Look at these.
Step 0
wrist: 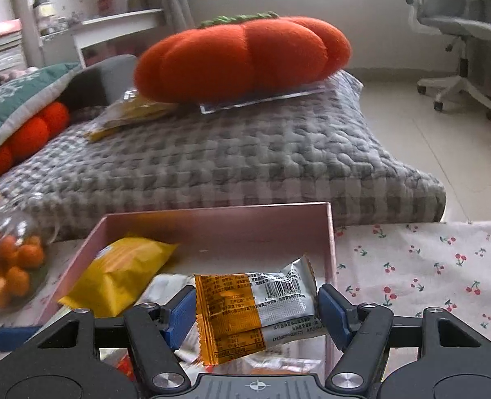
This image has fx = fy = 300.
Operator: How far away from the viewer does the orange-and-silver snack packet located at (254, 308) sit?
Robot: 12.7cm
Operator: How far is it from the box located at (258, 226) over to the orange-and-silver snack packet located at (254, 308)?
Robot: 16.7cm
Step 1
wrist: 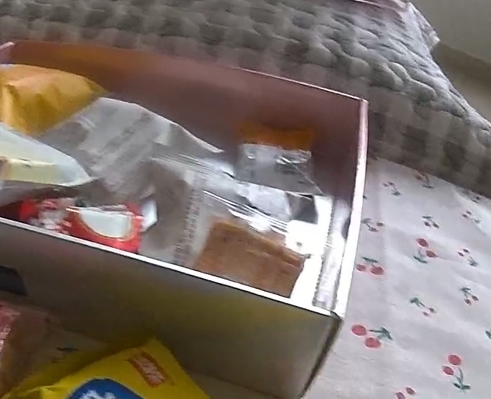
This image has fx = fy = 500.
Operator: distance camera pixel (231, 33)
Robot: 35.4cm
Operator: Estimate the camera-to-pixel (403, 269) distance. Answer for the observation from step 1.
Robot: 24.4cm
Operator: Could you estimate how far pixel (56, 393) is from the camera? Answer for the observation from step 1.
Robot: 13.0cm
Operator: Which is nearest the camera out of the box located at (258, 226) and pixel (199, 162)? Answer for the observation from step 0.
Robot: the box located at (258, 226)
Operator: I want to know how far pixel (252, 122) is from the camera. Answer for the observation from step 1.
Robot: 32.1cm
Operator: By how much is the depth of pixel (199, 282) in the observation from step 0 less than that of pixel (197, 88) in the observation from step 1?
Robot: 18.7cm
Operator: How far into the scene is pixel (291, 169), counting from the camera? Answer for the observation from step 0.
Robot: 31.5cm
